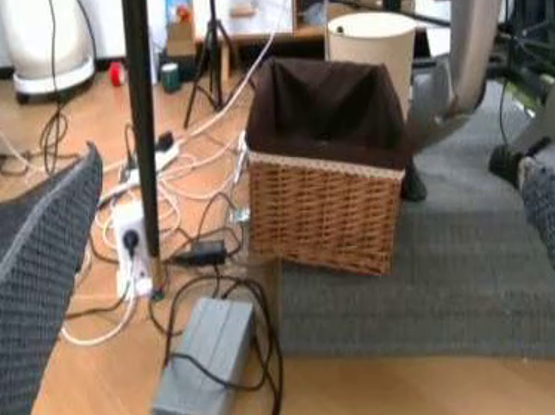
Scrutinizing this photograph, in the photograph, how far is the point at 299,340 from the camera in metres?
1.013

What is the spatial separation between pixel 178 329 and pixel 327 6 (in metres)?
1.371

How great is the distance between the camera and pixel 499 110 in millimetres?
1598

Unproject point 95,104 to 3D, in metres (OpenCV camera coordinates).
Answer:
(-0.891, -0.382, 2.289)

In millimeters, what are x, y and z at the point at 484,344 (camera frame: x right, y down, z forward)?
(415, 204, 992)

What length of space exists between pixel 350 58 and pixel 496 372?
2.273ft

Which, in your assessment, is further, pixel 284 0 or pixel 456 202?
pixel 284 0

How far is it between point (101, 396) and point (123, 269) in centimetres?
26.5

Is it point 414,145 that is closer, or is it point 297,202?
point 297,202

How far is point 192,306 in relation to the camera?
1.155 metres

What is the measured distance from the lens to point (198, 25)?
7.504 ft

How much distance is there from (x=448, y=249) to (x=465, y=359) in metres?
0.175

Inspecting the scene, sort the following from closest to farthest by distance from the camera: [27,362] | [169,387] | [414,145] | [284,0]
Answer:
[27,362] → [169,387] → [414,145] → [284,0]

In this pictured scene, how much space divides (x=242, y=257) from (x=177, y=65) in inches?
49.74

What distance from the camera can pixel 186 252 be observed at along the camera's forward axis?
4.209ft

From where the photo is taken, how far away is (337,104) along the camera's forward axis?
1.285 m

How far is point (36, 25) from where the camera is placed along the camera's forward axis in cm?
215.4

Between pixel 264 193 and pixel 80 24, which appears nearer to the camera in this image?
pixel 264 193

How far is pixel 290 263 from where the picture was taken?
1043mm

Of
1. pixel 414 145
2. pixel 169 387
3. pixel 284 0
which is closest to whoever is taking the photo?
pixel 169 387

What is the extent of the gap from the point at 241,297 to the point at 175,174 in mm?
625

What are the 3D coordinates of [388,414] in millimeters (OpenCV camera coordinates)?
(203, 284, 914)

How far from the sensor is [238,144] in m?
1.819
